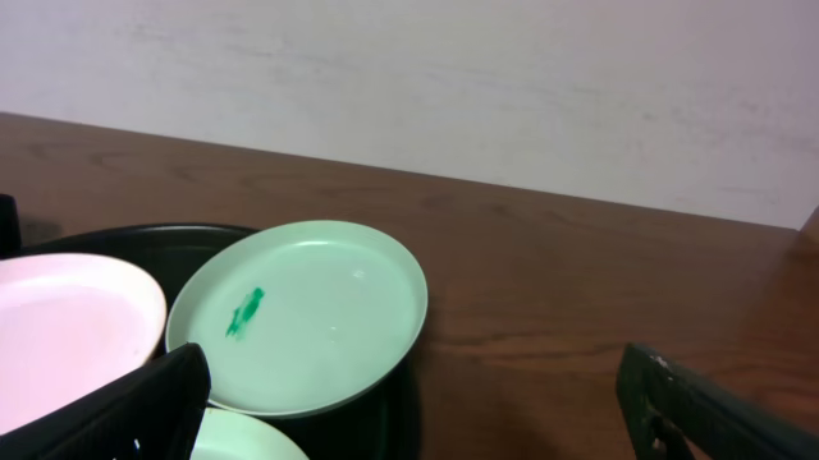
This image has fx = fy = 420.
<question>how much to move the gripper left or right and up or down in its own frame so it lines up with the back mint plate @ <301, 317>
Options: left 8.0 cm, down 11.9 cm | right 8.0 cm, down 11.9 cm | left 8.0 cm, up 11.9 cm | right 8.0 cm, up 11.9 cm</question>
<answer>left 8.0 cm, down 11.9 cm</answer>
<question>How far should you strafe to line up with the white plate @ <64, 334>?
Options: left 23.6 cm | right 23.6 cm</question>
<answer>left 23.6 cm</answer>
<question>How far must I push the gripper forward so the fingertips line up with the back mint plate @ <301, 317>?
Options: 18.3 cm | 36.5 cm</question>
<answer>18.3 cm</answer>
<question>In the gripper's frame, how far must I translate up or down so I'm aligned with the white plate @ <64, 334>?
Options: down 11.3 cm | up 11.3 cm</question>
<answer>down 11.3 cm</answer>
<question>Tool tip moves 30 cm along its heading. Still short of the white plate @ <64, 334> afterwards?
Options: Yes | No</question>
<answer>No</answer>
